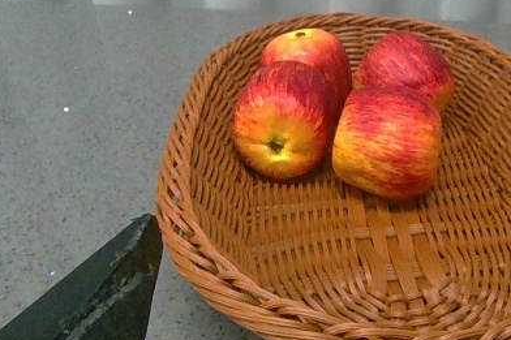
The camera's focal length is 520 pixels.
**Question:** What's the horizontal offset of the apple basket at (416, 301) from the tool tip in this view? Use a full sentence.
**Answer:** For the fingers to line up with the apple basket, the hand should shift 3.7 cm to the right.

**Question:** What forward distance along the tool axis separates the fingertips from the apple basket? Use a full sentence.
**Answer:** Looking down the gripper's axis, the fingertips are behind the apple basket by 9.8 cm.

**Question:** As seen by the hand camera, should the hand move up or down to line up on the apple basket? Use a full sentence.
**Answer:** In image space, the end effector points at the apple basket after moving down.

